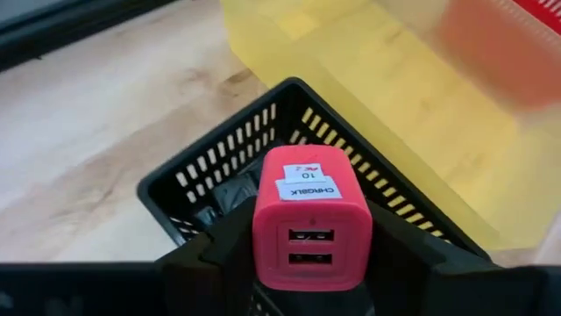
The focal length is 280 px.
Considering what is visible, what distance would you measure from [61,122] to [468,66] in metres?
0.350

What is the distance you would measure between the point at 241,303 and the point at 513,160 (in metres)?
0.279

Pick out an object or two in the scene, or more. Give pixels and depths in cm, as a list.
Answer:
- red USB charger (312,219): 7.7 cm

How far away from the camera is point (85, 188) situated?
7.07 inches

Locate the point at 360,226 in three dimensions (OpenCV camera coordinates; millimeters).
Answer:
(22, 18, 79)

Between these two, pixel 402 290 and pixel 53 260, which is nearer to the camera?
pixel 402 290

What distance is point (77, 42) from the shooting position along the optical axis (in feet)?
0.716

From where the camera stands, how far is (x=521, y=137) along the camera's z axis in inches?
10.33

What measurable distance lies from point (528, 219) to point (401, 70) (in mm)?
164

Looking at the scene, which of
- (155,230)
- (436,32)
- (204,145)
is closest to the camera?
(204,145)

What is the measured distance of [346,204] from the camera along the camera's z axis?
0.076 meters

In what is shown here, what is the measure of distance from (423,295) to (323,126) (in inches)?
4.96

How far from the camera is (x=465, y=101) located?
0.875ft

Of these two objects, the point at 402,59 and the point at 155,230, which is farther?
the point at 402,59

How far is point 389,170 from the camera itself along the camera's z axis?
0.158m

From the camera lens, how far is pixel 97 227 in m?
0.173

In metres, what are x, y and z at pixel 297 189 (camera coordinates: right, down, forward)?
(0.004, 0.008, 0.082)

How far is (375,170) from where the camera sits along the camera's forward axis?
16.7 centimetres
